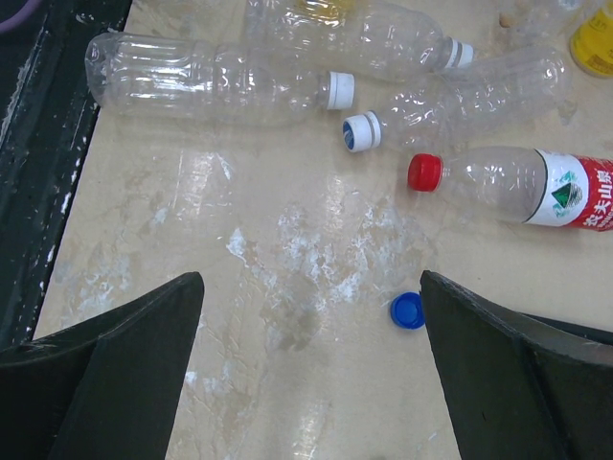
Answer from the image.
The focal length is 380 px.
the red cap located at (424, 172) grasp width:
1.1 inches
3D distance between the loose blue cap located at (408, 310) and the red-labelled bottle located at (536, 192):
5.6 inches
